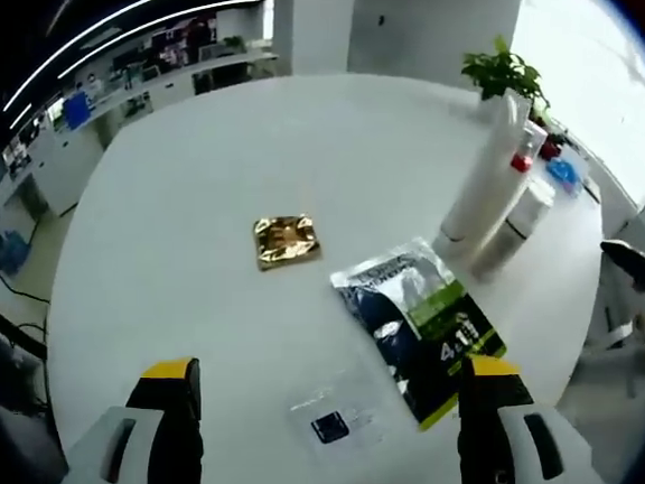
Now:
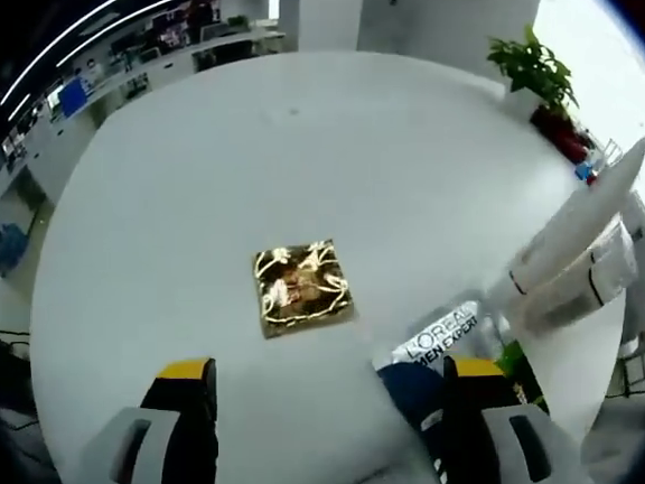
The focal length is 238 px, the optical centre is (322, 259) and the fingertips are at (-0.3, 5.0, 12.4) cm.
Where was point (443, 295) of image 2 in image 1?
[392, 245]
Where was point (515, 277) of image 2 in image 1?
[444, 228]
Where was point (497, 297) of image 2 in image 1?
[436, 246]
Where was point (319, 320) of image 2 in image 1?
[297, 260]
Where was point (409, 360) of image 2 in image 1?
[360, 284]
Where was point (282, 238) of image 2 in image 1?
[272, 210]
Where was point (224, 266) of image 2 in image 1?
[232, 229]
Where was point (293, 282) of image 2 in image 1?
[280, 237]
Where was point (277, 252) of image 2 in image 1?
[269, 220]
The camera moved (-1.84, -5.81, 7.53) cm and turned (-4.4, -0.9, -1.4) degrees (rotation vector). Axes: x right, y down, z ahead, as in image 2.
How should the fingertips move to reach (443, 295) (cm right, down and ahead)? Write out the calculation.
Same point in image 1: (392, 245)
Lens distortion: large, but it mostly cancels out here
Without the rotation = (392, 245) rotated by (4.4, 0.9, 1.4) degrees = (397, 228)
Shift in y = 228 - 295 = -67 px
Pixels from centre = 228 - 259 = -31 px
Depth = (focal length * move down - pixels from centre * move ahead) / shift = (238 * (-5.81) - (-31) * 7.53) / (-67) = (-1382.78 - (-233.43)) / (-67) = -1149.35 / (-67) = 17.2 cm
Right of the camera: about 9.7 cm
Down from the camera: about 2.9 cm
Offset = (right, down, depth) - fingertips = (9.7, 2.9, 17.2) - (-0.3, 5.0, 12.4) = (10.0, -2.1, 4.8) cm
Between the fingers? no
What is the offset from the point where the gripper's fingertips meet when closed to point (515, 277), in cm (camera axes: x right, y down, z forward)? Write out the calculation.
Same point in image 1: (444, 228)
Lens distortion: too large to triangulate
Depth: about 13.3 cm
Right of the camera: about 14.3 cm
Down from the camera: about 1.3 cm
Offset = (right, down, depth) - fingertips = (14.3, 1.3, 13.3) - (-0.3, 5.0, 12.4) = (14.6, -3.7, 0.9) cm
Between the fingers? no
